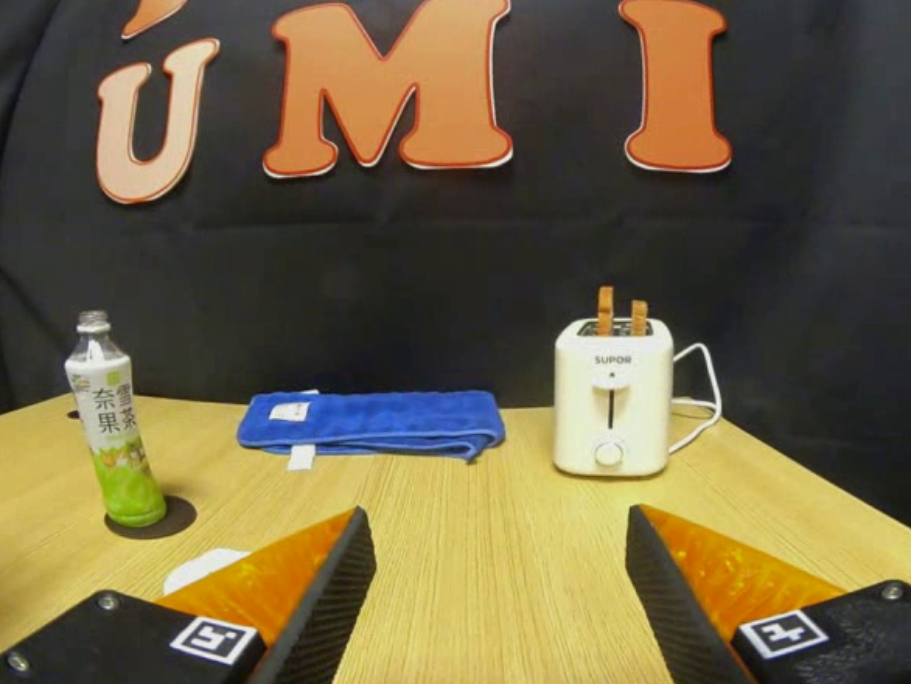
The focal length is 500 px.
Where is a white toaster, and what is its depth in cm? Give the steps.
Pixel: (616, 369)
Endpoints: (555, 396), (670, 399)
Apparent span = sqrt((670 - 555)^2 + (399 - 396)^2) = 115 px
Physical span ≈ 11.5 cm
Depth = focal length * physical span / apparent span = 500 * 11.5 / 115 = 50.0 cm
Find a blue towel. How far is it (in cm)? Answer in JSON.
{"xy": [401, 420], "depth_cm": 63.4}
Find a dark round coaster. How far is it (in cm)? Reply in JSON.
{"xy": [181, 513], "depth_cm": 35.3}
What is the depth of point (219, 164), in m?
0.668
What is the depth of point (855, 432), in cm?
58.4
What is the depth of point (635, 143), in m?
0.651
